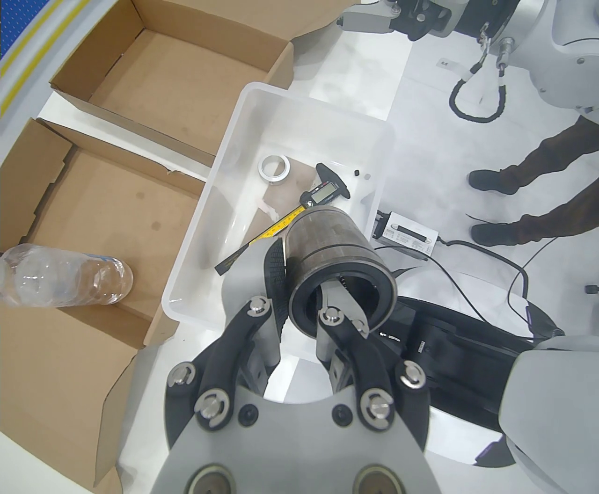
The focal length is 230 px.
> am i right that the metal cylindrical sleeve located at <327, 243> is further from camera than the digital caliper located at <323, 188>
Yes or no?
no
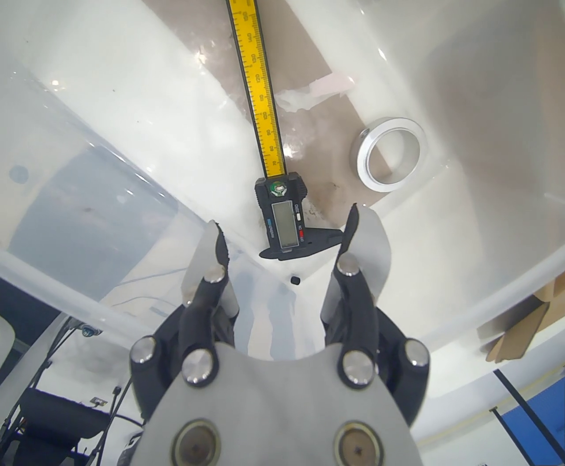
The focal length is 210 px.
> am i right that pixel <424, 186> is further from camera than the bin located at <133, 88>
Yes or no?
yes
